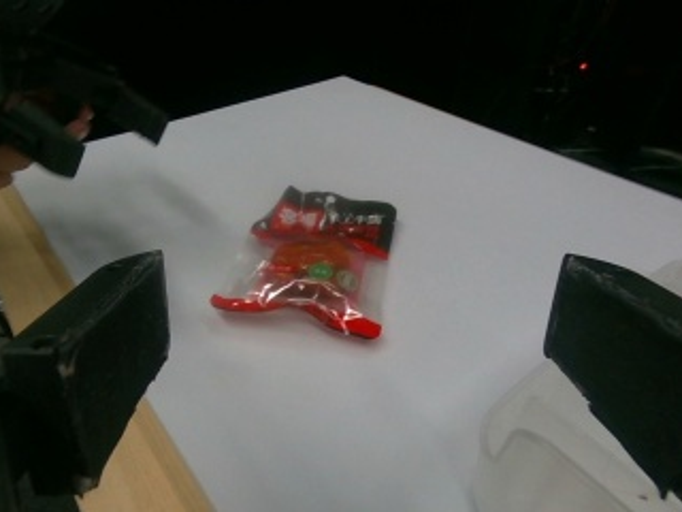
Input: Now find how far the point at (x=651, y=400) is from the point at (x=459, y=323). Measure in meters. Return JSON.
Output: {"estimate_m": 0.258}
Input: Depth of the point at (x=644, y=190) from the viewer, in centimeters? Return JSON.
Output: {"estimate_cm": 48.7}
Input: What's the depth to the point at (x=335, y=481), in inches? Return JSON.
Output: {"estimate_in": 9.3}
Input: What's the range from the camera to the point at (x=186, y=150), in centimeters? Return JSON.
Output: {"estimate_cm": 52.3}
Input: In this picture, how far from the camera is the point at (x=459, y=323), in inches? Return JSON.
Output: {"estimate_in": 12.9}
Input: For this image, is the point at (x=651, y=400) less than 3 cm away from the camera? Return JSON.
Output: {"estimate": false}
